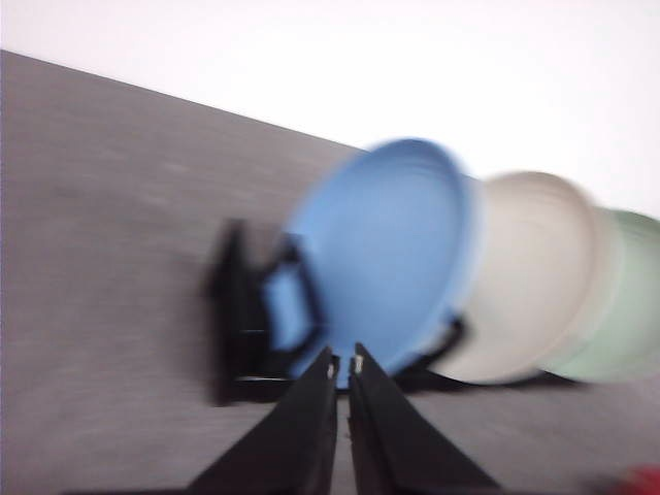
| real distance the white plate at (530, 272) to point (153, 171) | 40 centimeters |
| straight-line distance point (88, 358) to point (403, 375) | 23 centimeters |
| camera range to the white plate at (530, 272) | 44 centimeters |
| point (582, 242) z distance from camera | 41 centimeters |
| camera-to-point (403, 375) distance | 39 centimeters |
